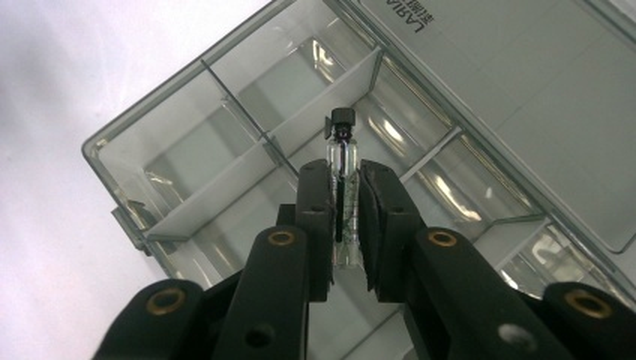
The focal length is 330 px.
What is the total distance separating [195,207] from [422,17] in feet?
0.52

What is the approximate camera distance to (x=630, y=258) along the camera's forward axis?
15.8cm

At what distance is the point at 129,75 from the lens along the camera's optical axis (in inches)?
7.34

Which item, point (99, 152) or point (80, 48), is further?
point (80, 48)

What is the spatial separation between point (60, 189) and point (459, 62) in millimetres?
229

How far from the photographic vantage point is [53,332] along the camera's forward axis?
6.42 inches

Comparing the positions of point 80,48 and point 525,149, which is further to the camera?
point 80,48

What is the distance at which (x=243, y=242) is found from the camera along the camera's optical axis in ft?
0.55

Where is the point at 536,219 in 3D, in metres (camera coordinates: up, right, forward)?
(-0.016, 0.086, 0.127)

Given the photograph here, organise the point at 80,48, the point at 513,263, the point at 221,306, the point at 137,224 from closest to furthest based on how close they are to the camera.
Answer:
the point at 221,306 < the point at 137,224 < the point at 513,263 < the point at 80,48

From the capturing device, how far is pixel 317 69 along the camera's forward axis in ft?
0.60

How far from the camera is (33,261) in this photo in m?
0.17

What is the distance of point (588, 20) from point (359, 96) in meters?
0.14

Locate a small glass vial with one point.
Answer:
[342, 153]

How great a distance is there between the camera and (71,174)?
17.7 centimetres

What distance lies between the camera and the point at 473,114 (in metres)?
0.16

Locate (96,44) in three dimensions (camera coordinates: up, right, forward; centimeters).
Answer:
(8.0, -13.0, 19.1)
